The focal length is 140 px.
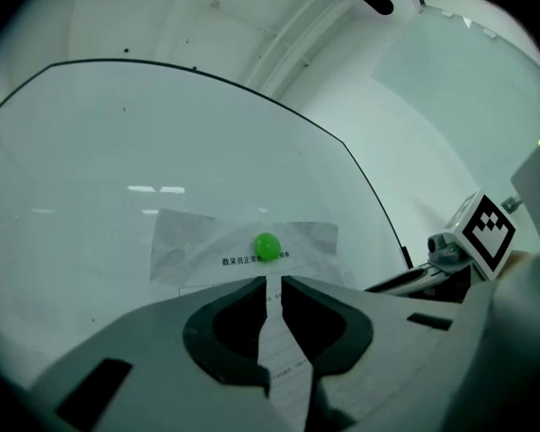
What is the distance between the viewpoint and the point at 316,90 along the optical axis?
4.401 feet

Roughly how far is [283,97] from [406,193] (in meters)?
2.14

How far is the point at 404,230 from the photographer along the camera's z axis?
0.73m

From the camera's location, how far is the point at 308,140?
0.38 metres

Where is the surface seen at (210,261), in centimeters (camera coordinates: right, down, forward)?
(-5.2, 4.0, 11.9)

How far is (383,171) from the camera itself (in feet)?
2.78

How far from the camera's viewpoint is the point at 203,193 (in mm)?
143

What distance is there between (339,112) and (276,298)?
64.67 inches

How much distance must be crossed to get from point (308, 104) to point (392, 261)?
187.4 cm

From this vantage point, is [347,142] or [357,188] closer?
[357,188]

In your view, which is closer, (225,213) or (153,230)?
(153,230)

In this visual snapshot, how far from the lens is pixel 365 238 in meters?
0.29

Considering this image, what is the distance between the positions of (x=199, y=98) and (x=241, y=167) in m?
0.19

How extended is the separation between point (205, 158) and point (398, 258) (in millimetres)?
605

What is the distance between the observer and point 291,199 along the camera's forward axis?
0.21 m

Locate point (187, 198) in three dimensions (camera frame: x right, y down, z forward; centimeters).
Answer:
(-8.3, -1.7, 13.2)

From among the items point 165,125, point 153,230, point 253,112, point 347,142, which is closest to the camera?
point 153,230

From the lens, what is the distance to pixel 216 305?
0.215 feet

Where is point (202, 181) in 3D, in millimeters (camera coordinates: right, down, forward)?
(-75, -37, 149)

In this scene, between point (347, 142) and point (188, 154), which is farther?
point (347, 142)

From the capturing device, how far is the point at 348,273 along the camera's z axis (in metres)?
0.21

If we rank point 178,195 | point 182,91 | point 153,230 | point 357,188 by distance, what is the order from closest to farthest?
1. point 153,230
2. point 178,195
3. point 182,91
4. point 357,188

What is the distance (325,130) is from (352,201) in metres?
0.41
